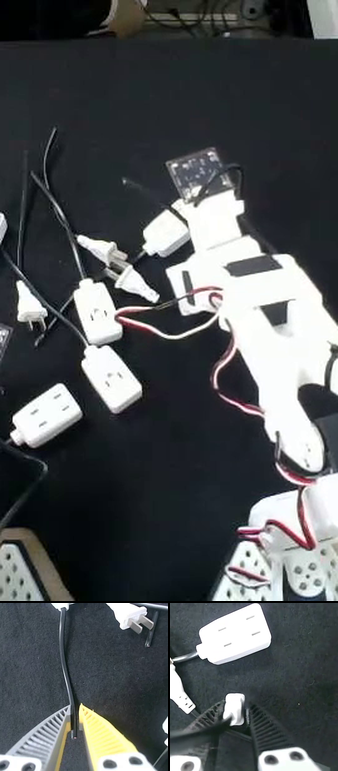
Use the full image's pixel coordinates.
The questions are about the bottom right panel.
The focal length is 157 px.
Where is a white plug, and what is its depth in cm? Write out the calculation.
Pixel: (234, 707)
Opposite edges: (233, 725), (234, 693)
Size in pixels = sqrt((234 - 233)^2 + (725 - 693)^2) = 32 px
True size ≈ 2.5 cm
Distance from the camera = focal length * true size / size in pixels = 157 * 2.5 / 32 = 12.3 cm
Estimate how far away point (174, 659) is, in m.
0.134
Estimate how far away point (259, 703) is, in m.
0.139
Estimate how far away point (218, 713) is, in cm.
11.6
